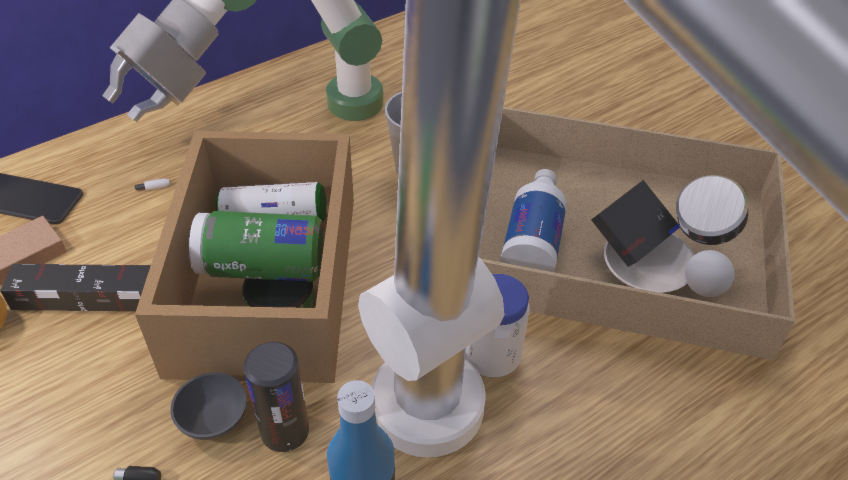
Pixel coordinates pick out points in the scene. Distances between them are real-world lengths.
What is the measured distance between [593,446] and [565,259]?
0.270m

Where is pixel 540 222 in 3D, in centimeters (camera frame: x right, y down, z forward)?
(14.5, -2.2, 102.2)

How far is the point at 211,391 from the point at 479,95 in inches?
21.03

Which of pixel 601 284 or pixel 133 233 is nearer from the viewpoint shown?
pixel 601 284

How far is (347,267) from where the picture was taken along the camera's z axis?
1.061 m

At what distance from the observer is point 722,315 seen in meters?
0.938

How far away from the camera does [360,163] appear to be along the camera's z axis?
3.937 ft

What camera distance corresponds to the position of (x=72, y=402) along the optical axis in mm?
918

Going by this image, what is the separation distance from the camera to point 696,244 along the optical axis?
3.592 ft

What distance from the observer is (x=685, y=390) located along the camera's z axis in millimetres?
941

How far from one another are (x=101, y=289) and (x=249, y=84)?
0.477 metres

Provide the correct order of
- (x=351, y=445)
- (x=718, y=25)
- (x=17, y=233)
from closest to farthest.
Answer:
(x=718, y=25), (x=351, y=445), (x=17, y=233)

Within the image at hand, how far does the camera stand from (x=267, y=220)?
0.953 m

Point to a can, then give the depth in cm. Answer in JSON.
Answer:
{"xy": [277, 395], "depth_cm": 79.7}

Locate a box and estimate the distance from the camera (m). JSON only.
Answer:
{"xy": [635, 223], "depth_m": 1.040}

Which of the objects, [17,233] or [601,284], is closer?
[601,284]

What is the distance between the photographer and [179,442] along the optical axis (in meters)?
0.886

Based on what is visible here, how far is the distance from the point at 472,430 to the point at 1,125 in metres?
1.012

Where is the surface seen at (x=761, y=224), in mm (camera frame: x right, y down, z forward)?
(462, -21, 1123)
